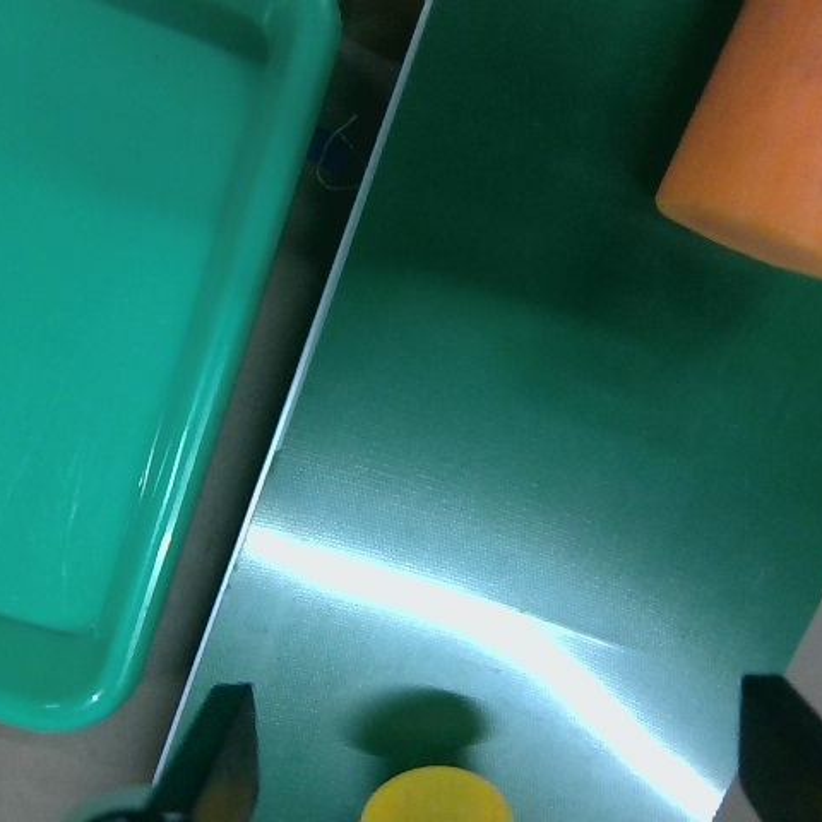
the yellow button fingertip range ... 2.2 inches.
